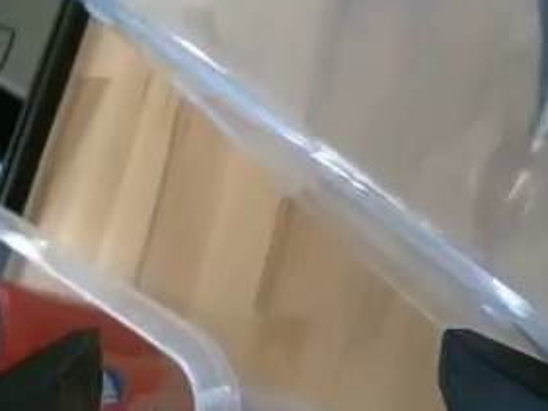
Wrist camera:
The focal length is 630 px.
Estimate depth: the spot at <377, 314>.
331 millimeters
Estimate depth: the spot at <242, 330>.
365 millimeters
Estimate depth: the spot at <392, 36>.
385 millimeters
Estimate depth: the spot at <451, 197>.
336 millimeters
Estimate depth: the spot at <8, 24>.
2214 millimeters
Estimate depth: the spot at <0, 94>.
1064 millimeters
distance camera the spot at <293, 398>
335 millimeters
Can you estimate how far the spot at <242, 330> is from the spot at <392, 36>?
194 millimeters
